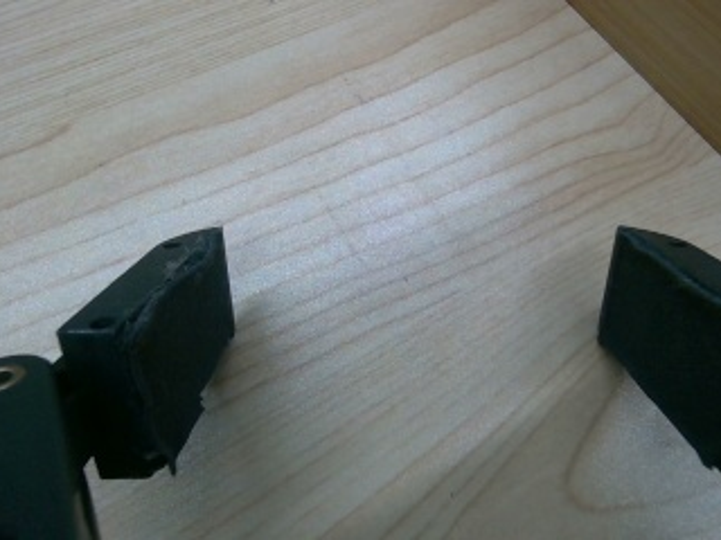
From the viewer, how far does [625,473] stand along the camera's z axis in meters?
0.087

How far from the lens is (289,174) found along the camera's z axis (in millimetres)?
117

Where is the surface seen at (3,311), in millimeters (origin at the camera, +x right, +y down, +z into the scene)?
(-74, 9, 105)

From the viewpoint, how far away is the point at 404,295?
103 mm

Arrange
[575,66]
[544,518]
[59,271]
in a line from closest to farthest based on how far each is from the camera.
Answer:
[544,518]
[59,271]
[575,66]

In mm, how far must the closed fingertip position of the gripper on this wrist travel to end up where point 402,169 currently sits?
21

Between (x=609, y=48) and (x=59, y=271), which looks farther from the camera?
(x=609, y=48)

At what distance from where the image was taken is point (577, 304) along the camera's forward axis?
10.1 cm

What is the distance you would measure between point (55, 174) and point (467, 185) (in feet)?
0.321

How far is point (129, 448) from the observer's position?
0.220 ft

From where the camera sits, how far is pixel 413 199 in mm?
113

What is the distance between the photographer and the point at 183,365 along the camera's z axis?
7.5cm

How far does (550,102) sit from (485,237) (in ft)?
0.146

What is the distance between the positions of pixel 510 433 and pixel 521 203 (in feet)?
0.169

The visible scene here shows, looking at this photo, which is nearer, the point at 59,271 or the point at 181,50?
the point at 59,271

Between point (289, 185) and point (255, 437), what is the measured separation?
0.056 metres

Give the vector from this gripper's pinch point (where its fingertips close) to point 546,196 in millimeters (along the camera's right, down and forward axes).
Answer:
(33, -13, 5)

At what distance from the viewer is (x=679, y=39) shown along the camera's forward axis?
4.41 inches

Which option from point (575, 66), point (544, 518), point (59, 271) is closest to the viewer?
point (544, 518)

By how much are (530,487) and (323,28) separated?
0.126 meters

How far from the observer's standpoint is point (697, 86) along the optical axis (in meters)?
0.112

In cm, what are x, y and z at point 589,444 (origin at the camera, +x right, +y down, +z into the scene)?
(4.3, 3.3, 8.9)

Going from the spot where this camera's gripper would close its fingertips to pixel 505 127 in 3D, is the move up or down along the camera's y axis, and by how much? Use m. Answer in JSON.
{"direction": "up", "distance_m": 0.031}

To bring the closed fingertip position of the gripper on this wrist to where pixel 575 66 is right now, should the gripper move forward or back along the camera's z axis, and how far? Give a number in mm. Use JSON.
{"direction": "forward", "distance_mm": 21}

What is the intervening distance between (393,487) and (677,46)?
11.9 cm

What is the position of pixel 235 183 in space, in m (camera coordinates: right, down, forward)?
(-0.029, -0.020, 0.117)
